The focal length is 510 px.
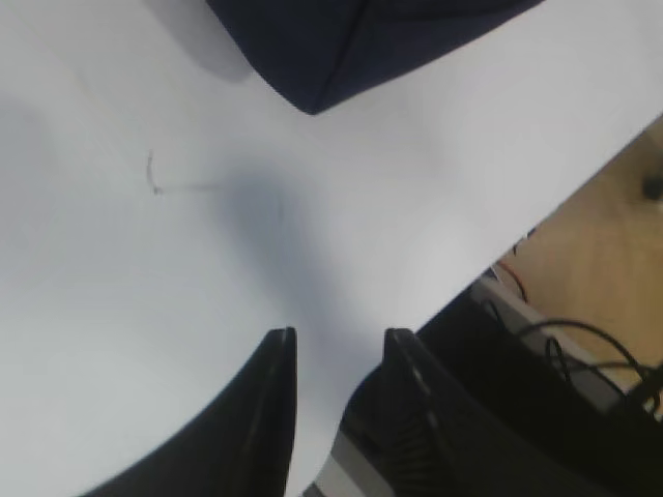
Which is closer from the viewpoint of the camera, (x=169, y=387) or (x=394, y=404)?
(x=394, y=404)

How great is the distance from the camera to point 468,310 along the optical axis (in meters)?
0.80

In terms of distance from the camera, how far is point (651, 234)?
4.374 ft

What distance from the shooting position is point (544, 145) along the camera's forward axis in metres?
0.32

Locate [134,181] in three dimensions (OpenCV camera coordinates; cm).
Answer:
(-10.0, -2.5, 26.0)

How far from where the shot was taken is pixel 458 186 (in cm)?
30.7

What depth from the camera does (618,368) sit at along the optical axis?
0.58 meters

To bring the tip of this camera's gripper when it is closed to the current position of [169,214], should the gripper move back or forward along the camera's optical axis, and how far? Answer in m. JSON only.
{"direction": "forward", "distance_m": 0.145}

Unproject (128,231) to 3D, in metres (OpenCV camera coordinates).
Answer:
(-0.103, 0.000, 0.260)

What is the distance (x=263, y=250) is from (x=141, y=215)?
2.56 inches

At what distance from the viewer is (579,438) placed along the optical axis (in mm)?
575

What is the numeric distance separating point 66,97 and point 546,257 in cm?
119.9

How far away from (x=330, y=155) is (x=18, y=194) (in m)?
0.16

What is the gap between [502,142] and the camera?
1.028 ft

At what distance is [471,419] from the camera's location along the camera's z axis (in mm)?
79

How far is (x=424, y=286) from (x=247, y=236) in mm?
110

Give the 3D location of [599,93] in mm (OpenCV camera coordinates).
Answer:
(171, -88, 329)

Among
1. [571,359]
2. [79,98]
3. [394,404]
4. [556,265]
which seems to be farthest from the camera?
[556,265]

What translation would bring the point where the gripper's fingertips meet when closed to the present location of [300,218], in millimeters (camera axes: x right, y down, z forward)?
(-20, -42, 163)

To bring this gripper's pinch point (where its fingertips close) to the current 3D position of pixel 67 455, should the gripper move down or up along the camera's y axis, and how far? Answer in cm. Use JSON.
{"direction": "down", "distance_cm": 7.7}

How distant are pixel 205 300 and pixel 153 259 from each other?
34 mm

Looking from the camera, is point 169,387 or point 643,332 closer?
point 169,387

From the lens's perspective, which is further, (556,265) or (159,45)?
(556,265)

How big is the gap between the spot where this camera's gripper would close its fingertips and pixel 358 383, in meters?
0.18

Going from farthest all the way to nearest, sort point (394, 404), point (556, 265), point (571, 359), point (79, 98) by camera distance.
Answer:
point (556, 265) > point (571, 359) > point (79, 98) > point (394, 404)

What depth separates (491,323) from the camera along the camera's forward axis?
0.77 meters

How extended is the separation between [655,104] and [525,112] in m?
0.10
